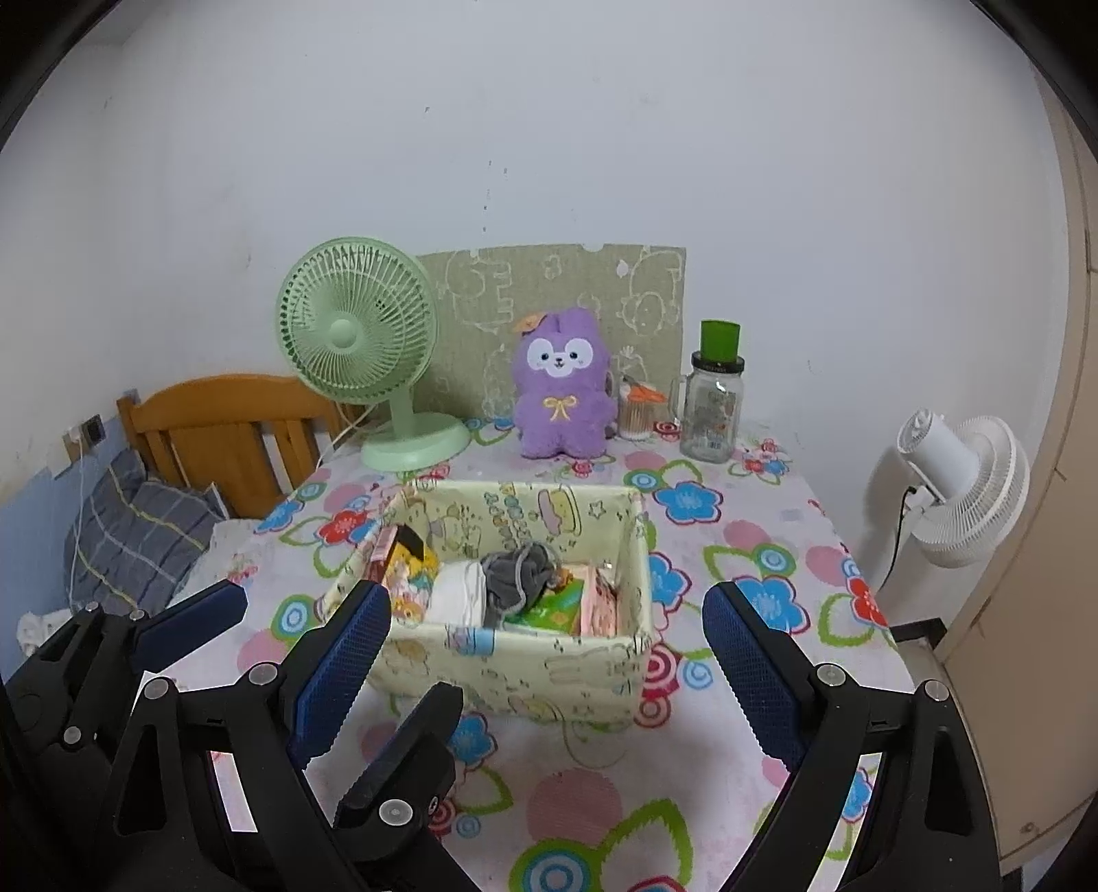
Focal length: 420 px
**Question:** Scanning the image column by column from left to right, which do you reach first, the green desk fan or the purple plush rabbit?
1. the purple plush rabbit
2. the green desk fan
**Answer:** 2

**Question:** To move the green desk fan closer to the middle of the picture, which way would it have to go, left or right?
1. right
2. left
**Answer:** 1

